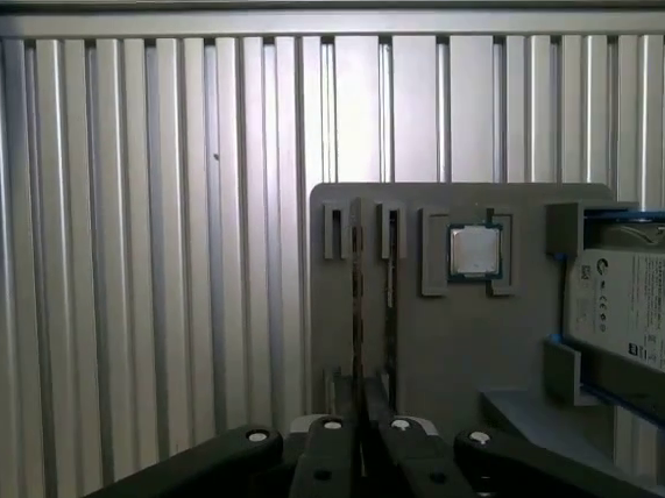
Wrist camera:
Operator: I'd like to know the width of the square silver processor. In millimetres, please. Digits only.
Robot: 33
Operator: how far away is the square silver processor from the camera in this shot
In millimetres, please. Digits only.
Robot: 296
